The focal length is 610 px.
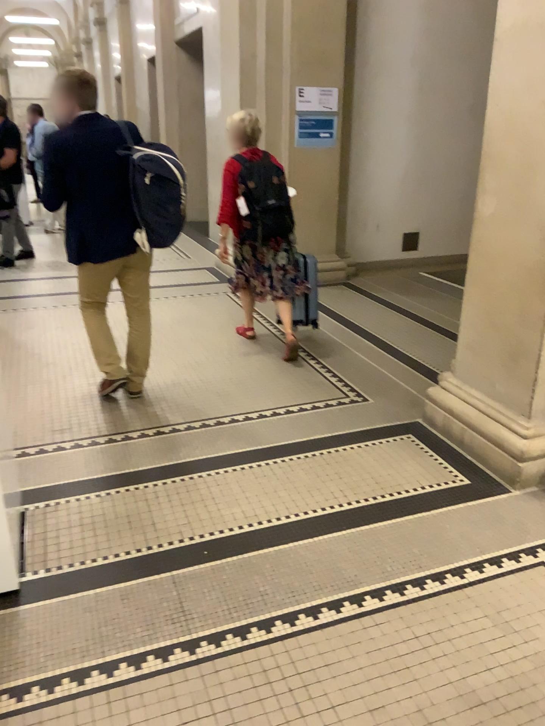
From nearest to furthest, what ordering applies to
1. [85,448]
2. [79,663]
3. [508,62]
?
[79,663] → [508,62] → [85,448]

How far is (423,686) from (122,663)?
0.86 meters

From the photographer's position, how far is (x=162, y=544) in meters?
2.28

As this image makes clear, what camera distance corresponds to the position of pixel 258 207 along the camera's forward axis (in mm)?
3811

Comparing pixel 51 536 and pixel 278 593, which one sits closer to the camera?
pixel 278 593

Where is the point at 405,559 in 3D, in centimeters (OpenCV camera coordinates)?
(48, 73, 222)

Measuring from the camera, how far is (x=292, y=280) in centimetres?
408

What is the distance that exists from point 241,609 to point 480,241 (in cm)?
190

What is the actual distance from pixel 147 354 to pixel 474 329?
180 centimetres

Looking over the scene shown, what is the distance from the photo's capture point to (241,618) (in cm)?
194

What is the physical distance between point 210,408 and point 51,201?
1.35m

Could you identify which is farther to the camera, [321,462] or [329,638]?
[321,462]

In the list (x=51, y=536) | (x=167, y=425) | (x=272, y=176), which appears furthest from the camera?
(x=272, y=176)

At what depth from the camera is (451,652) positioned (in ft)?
5.94

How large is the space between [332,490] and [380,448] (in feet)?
1.55

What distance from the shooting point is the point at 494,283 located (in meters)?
2.71

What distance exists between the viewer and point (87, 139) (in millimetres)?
2951

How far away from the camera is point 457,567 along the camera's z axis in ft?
7.11

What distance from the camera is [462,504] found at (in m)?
2.54

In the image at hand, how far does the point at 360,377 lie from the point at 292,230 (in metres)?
1.31

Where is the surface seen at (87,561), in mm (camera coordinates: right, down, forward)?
(-669, 724, 2184)

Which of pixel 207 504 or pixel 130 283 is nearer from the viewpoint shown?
pixel 207 504

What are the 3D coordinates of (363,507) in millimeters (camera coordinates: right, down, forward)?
(371, 608, 2508)
